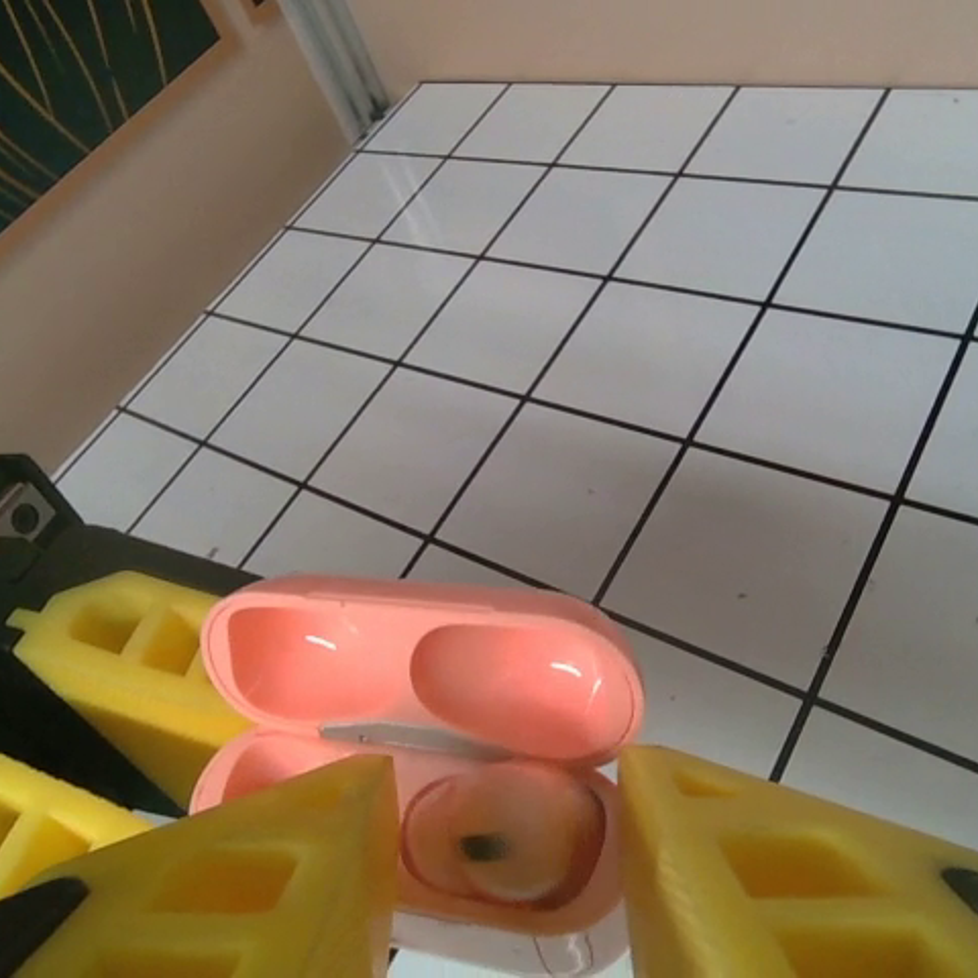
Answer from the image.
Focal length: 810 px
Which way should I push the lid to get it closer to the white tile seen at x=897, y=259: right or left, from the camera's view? right
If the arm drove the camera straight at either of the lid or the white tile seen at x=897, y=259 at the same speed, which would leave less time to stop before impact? the lid
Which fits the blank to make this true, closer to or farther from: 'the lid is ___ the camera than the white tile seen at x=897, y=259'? closer to
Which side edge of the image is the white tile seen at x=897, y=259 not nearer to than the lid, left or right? left
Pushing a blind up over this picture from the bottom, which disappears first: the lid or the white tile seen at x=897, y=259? the lid
